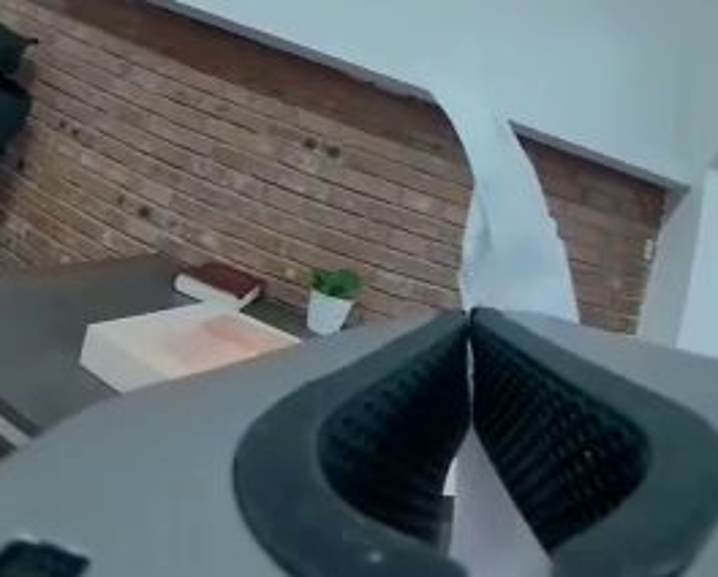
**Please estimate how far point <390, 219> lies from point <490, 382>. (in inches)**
42.3 inches

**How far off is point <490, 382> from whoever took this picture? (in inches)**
4.3 inches

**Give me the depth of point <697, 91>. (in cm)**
90.6 centimetres

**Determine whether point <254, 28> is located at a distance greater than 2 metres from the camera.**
no

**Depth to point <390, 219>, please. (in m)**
1.160 metres

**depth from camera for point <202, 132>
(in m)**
1.151 metres

